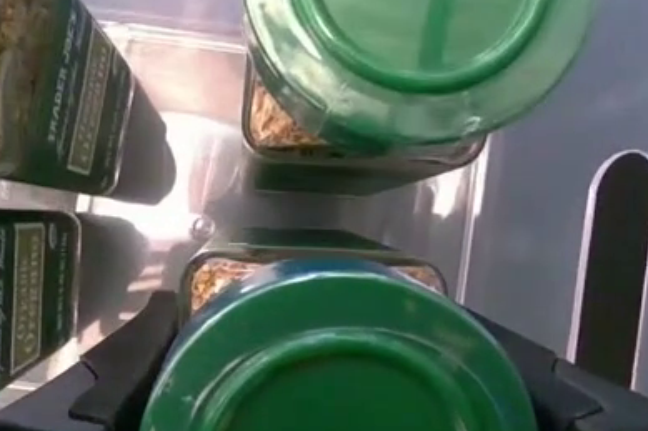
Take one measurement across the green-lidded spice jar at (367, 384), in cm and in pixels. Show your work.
Real span: about 4.1 cm
Opposite edges: (157, 384), (523, 384)
Apparent span = 523 - 157 = 366 px
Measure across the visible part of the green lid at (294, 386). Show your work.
Real span: about 4.2 cm
Opposite edges: (155, 386), (525, 386)
Apparent span = 525 - 155 = 370 px
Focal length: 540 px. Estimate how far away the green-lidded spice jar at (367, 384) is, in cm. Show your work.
Depth = focal length * real span / apparent span = 540 * 4.1 / 366 = 6.0 cm
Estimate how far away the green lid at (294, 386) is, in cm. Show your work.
Depth = focal length * real span / apparent span = 540 * 4.2 / 370 = 6.1 cm
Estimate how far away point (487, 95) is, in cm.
6.5
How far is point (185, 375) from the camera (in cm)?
6.0
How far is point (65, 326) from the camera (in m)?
0.15
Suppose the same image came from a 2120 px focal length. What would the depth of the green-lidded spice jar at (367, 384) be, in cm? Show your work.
Depth = focal length * real span / apparent span = 2120 * 4.1 / 366 = 23.7 cm
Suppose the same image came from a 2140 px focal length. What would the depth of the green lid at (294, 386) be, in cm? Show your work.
Depth = focal length * real span / apparent span = 2140 * 4.2 / 370 = 24.3 cm
